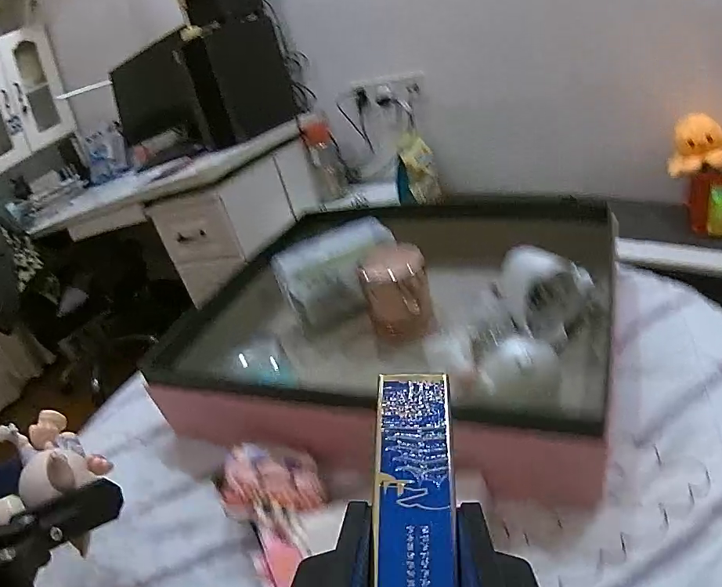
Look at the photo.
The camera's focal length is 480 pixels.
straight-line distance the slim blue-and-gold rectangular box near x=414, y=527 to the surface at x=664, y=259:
103.5 cm
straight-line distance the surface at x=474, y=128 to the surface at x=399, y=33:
36.3 cm
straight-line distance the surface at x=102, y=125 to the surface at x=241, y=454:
237.4 cm
